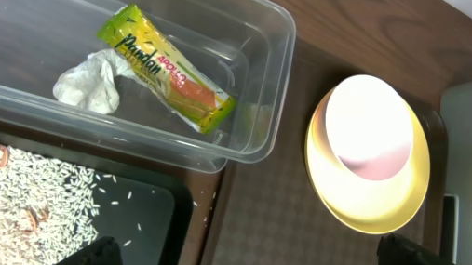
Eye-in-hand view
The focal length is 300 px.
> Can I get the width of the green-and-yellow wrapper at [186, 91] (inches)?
Approximately 1.7 in.
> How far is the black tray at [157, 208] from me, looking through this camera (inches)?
It's roughly 11.3 in from the lens.
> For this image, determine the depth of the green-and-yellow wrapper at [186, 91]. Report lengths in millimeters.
I'd estimate 297 mm.
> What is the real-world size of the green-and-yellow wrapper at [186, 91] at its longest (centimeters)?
Looks like 13.3 cm.
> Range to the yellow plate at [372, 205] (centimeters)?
It's 37.2 cm away.
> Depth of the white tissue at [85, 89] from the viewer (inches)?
Close to 9.7 in.
